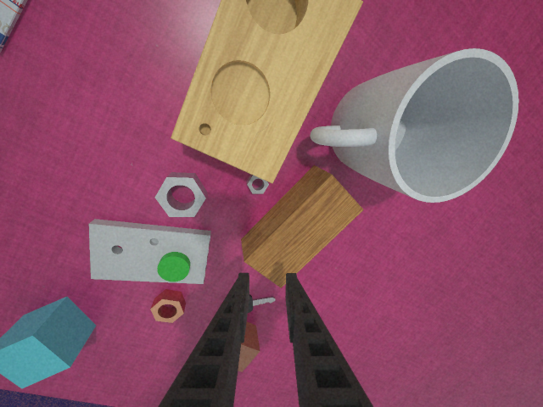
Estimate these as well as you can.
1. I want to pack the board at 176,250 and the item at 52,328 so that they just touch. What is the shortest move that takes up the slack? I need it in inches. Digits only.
1.4
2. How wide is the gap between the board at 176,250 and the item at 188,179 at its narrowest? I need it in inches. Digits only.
0.7
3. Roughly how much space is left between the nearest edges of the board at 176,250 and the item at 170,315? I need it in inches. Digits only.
0.6
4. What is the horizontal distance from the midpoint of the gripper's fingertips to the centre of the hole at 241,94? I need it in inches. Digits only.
4.5
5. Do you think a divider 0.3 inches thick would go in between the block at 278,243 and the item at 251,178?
Yes
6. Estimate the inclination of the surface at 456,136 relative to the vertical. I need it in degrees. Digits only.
1
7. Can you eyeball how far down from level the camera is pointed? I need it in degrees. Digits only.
67
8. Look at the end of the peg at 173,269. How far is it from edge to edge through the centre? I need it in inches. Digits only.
1.0
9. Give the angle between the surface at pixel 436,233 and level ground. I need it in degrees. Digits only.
0
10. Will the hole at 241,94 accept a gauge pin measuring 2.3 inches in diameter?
No
